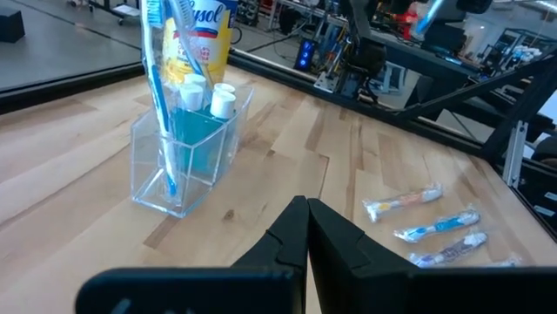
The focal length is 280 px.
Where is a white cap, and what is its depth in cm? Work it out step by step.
Position in the image: (223, 101)
Edges: (220, 118), (225, 91)
Size in pixels = √((225 − 220)² + (118 − 91)²) = 27 px
Real size ≈ 2.7 cm
Depth = focal length × real size / size in pixels = 280 × 2.7 / 27 = 28.0 cm
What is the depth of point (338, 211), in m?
0.34
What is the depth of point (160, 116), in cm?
25.0
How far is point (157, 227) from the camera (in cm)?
24.4
